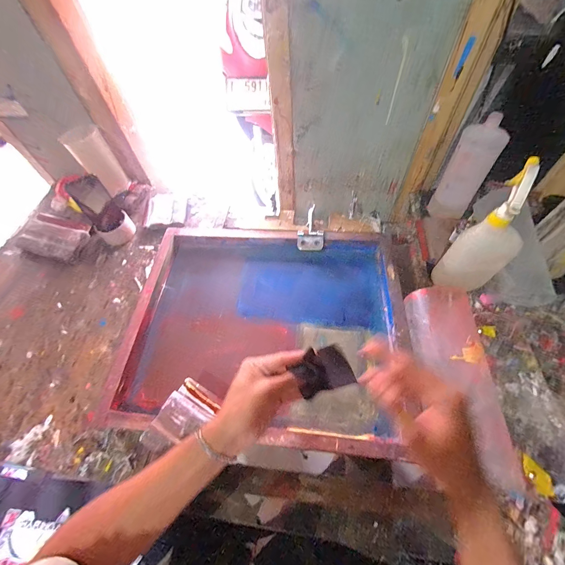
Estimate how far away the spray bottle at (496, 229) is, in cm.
49.4
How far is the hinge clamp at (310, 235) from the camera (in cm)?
67.2
